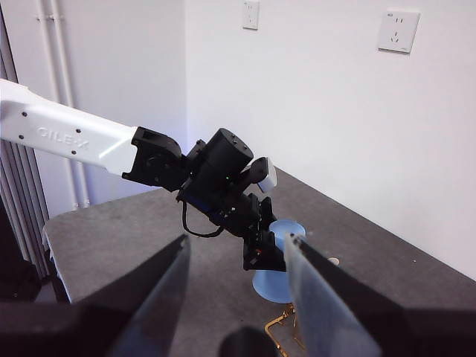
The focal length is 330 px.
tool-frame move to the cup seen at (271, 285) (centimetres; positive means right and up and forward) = +4.2, -27.1, +31.7
